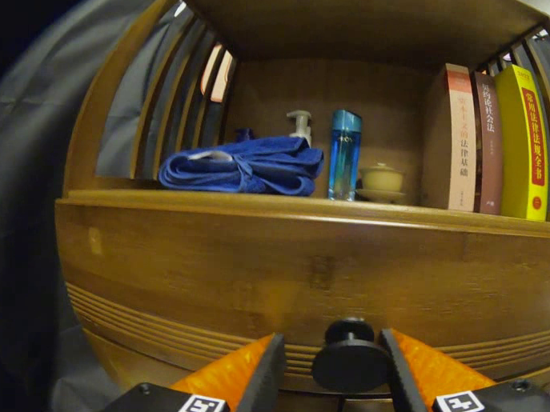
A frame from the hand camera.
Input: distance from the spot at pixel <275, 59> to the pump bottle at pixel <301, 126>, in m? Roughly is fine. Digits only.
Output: 0.23
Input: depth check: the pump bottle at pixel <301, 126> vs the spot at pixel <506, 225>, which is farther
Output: pump bottle at pixel <301, 126>
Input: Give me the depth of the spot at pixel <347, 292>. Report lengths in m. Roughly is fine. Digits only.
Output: 0.13
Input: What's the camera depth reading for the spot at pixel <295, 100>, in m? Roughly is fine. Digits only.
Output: 0.51
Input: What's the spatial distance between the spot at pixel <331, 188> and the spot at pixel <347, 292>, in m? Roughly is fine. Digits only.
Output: 0.35
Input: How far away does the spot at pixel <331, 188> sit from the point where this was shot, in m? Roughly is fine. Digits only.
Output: 0.46
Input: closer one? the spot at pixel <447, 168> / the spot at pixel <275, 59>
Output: spot at pixel <447, 168>
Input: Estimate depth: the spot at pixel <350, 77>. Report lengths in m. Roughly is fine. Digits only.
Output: 0.49
